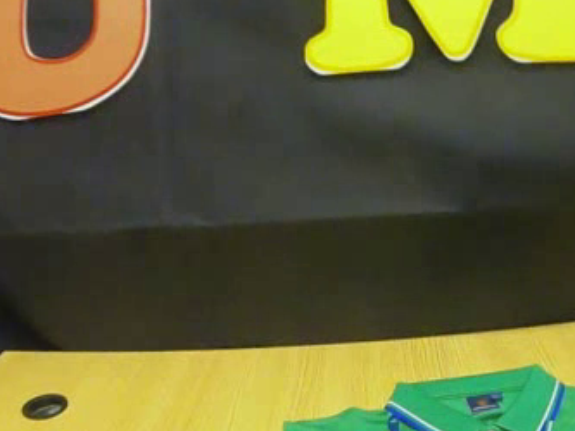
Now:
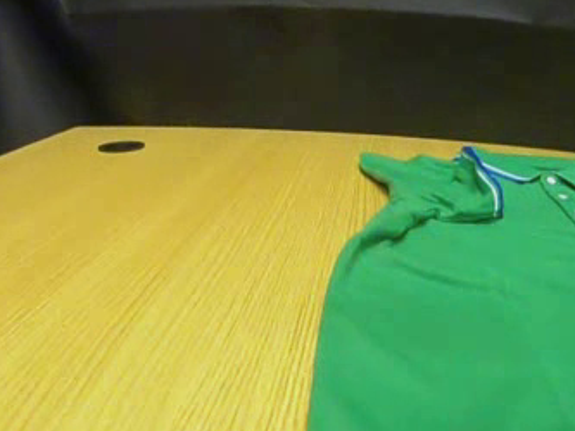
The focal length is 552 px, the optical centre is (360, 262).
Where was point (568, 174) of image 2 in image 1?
[511, 417]
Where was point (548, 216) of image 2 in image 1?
out of view
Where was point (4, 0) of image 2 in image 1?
out of view
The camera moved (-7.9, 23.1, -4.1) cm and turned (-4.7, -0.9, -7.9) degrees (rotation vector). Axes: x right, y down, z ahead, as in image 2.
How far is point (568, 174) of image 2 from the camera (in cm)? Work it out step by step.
In image 1: (511, 417)
Lens distortion: too large to triangulate
Estimated depth ≈ 49.7 cm
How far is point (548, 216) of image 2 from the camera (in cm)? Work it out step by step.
In image 1: out of view, so can't triangulate
Estimated depth ≈ 41.2 cm
